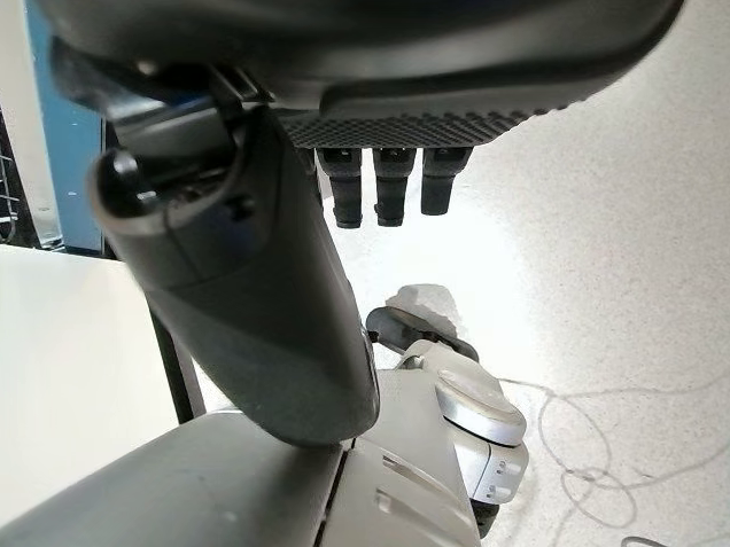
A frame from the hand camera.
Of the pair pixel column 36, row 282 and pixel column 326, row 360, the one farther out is pixel column 36, row 282.
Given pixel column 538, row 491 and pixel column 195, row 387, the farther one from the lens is pixel column 195, row 387.
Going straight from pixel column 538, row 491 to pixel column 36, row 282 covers 34.7 in.
